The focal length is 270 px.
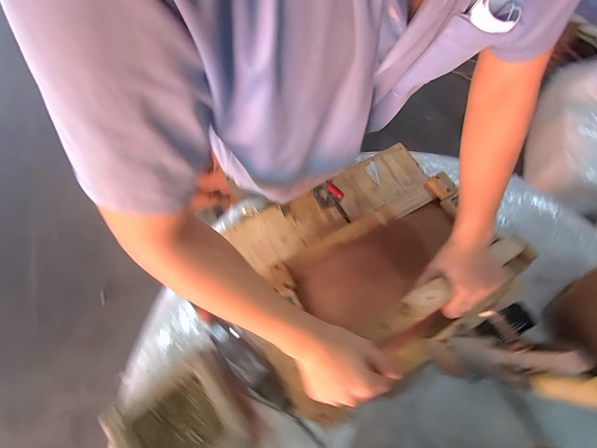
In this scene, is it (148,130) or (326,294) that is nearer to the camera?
(148,130)

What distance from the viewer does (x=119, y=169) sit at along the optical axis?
19.1 centimetres

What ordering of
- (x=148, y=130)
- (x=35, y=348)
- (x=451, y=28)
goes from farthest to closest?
(x=35, y=348), (x=451, y=28), (x=148, y=130)

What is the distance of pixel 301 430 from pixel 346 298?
0.242 m

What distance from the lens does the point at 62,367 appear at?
1.214m

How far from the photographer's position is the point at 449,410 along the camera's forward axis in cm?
50.1

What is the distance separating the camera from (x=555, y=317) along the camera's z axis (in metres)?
0.551

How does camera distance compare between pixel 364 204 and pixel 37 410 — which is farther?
pixel 37 410

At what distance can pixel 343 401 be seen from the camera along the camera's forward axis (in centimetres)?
32.7

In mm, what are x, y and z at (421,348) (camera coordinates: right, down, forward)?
(205, 207, 444)

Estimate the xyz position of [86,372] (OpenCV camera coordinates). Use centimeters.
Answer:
(-96.5, 68.0, 121.8)

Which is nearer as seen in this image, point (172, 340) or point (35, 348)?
point (172, 340)

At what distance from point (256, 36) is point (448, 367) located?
1.708ft

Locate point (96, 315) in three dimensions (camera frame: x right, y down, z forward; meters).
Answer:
(-1.012, 0.461, 1.341)

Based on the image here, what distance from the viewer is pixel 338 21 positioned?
0.183m

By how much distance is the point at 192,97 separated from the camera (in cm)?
17.4

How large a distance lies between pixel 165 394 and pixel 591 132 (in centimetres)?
223.1

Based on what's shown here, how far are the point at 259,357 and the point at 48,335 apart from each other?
1.391 m

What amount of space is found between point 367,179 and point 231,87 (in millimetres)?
521

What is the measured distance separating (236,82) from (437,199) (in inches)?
21.51

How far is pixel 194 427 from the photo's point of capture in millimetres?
446

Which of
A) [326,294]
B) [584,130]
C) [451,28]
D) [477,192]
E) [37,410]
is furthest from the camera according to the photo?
[584,130]

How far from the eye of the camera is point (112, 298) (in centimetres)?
138.7
